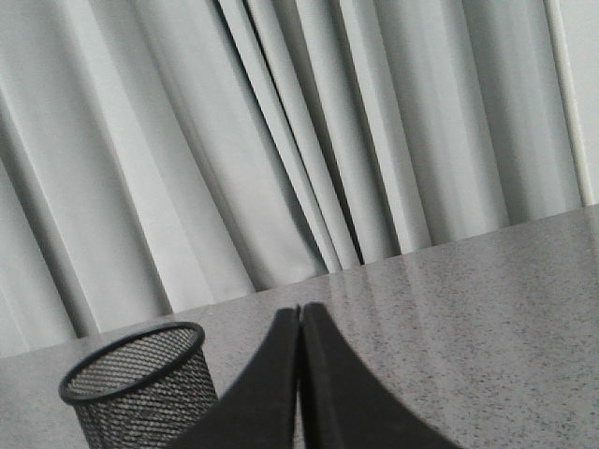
For alignment with the bucket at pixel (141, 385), what lateral step should the arm take (mm)? left by 88
What distance is the bucket from the camera at (mm)? Just the number. 255
Vertically, in the gripper's view, how far is the bucket from the jaws' center line (mm)? down by 107
